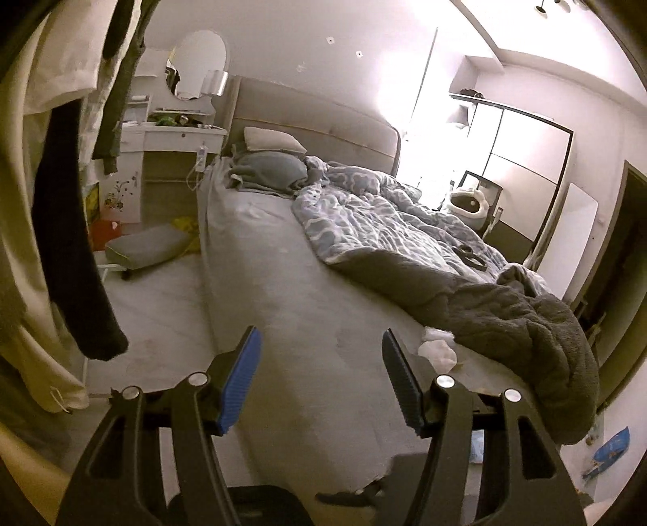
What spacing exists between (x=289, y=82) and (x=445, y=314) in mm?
1794

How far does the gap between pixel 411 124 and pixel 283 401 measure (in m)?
2.559

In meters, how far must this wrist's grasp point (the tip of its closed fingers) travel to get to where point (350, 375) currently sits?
0.259

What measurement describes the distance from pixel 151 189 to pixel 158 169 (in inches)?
5.37

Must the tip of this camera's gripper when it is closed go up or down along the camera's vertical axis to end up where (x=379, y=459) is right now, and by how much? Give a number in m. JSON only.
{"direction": "down", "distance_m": 0.206}

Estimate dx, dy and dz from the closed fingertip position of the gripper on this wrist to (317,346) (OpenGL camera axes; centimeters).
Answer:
(-0.6, -9.4, -26.3)

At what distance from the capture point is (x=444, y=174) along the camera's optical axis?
2179mm

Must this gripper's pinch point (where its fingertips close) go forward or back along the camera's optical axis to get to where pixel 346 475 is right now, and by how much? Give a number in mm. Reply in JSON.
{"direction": "forward", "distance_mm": 95}

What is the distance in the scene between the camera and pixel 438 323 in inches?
19.07

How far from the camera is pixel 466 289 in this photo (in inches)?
21.91

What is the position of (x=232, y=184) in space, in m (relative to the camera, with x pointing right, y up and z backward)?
(-0.394, 0.370, -1.012)

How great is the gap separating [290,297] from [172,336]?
596mm

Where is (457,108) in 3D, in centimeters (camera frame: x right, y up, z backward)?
(153.6, 178.5, -205.1)

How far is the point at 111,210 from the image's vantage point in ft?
3.437

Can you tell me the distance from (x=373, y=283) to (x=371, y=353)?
19.1 cm

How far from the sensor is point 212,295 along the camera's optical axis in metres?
0.781

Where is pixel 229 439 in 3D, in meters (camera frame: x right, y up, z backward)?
(-0.256, -0.475, -0.533)

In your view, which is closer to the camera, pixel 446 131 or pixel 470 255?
pixel 470 255

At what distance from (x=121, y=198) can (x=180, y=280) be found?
0.685 m

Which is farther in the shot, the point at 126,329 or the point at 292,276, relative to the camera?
the point at 126,329

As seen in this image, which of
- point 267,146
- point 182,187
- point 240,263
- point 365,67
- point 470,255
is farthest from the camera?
point 365,67

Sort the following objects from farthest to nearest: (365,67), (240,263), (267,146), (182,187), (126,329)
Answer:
(365,67) → (182,187) → (267,146) → (126,329) → (240,263)

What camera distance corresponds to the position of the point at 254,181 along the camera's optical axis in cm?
105.4

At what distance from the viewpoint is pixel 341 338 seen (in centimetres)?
41.8

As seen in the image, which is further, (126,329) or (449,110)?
(449,110)

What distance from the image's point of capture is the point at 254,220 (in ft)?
2.457

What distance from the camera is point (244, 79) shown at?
121.6 centimetres
